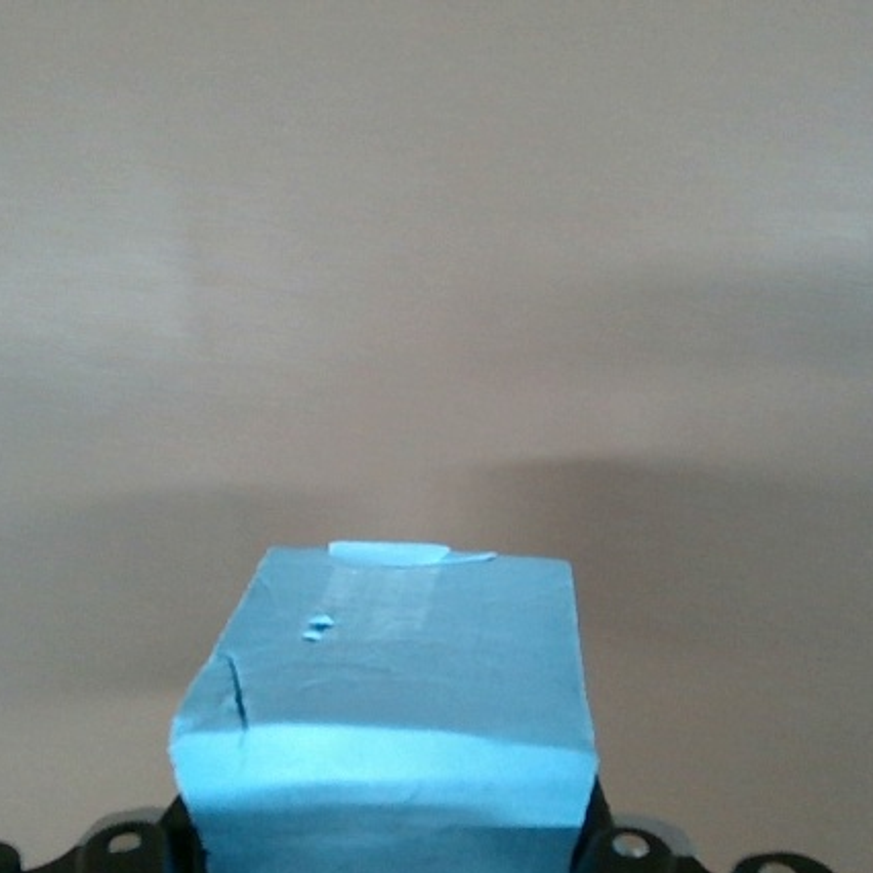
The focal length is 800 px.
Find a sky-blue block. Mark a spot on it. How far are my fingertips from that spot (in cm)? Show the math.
Where the fingertips would meet: pixel (403, 801), depth ≈ 16.4 cm
Sky-blue block: pixel (380, 746), depth ≈ 10.7 cm
Ahead = object depth - fingertip depth = 10.7 - 16.4 = -5.7 cm
Right of the fingertips ≈ 0.1 cm
Down from the fingertips ≈ -2.9 cm
Total distance = √(ahead² + right² + down²) = √((-5.7)² + 0.1² + (-2.9)²) = 6.4 cm
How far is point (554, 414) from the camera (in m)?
0.265
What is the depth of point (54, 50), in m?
0.242
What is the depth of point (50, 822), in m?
0.305
